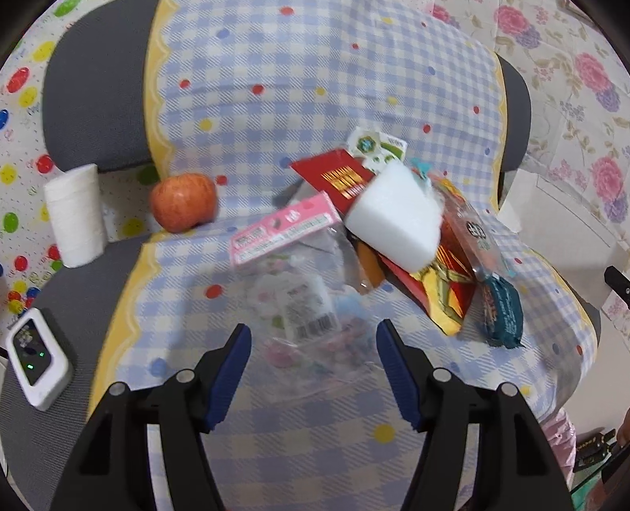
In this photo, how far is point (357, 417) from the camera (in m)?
0.118

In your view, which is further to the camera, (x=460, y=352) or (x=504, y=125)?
(x=504, y=125)

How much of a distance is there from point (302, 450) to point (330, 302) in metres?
0.091

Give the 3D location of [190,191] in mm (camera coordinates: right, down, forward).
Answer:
(-131, -69, 232)

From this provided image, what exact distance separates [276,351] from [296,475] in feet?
0.266

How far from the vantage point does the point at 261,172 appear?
290 millimetres

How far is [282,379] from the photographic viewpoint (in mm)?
136

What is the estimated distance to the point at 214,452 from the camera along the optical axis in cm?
9.5

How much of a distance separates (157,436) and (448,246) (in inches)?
11.02

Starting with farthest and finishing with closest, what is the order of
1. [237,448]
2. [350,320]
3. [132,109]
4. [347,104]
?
[347,104] → [132,109] → [350,320] → [237,448]

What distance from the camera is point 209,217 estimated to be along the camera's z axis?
0.876 ft

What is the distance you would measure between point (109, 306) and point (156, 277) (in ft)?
0.182

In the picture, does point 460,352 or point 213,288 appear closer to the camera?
point 460,352

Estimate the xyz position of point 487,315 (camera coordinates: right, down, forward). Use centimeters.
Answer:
(12.9, 4.3, 14.9)

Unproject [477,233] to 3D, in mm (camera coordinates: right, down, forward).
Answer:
(143, -21, 183)

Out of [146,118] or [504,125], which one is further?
[504,125]

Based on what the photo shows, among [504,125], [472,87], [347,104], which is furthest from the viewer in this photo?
[504,125]

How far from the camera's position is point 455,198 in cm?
21.7

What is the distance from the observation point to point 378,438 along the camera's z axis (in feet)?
0.351

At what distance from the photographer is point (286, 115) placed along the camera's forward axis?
248mm

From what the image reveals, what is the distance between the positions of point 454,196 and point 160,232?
0.330m

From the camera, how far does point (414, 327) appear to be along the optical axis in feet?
0.523

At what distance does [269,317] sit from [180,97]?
0.812 feet
